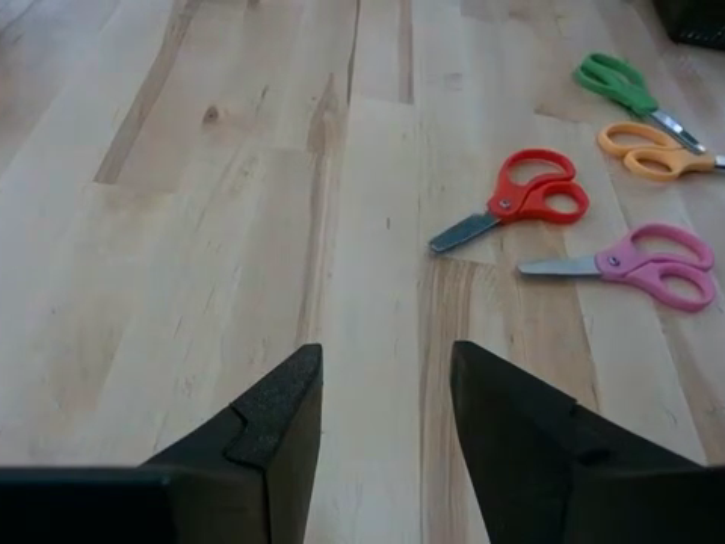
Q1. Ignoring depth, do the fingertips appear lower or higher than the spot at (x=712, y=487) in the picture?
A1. In the picture, the fingertips appear higher than the spot at (x=712, y=487).

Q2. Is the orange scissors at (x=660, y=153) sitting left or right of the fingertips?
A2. Hmm, right.

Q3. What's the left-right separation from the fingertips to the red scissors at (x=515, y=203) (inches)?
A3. 3.4 inches right, roughly.

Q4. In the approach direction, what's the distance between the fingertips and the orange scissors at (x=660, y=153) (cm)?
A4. Estimated 23.7 centimetres.

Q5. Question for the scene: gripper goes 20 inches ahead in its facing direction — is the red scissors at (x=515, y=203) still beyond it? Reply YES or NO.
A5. NO

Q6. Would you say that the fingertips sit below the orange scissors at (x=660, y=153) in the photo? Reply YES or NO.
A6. YES.

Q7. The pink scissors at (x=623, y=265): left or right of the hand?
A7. From what I can see, right.

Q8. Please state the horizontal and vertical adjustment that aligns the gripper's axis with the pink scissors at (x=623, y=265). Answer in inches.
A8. Go 5.5 inches right and 1.1 inches down.

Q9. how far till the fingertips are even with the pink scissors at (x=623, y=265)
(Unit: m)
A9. The pink scissors at (x=623, y=265) is 0.154 metres ahead.

